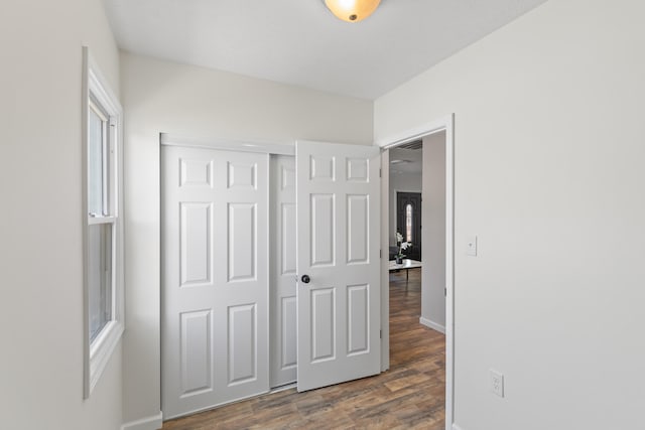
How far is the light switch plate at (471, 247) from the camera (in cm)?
186.4
